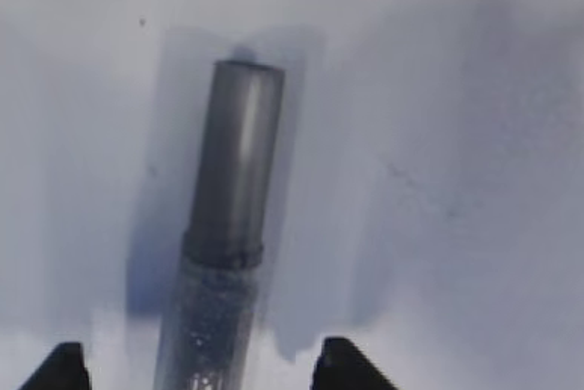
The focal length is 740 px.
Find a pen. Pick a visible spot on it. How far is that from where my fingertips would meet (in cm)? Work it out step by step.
Where the fingertips would meet: pixel (195, 361), depth ≈ 12.1 cm
Pen: pixel (209, 372), depth ≈ 12.9 cm
Ahead = object depth - fingertip depth = 12.9 - 12.1 = 0.8 cm
Right of the fingertips ≈ 0.2 cm
Down from the fingertips ≈ 0.4 cm
Straight-line distance = √(ahead² + right² + down²) = √(0.8² + 0.2² + 0.4²) = 0.9 cm
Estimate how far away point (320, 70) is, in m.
0.125
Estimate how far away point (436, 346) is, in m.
0.139
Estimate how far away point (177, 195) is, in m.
0.131
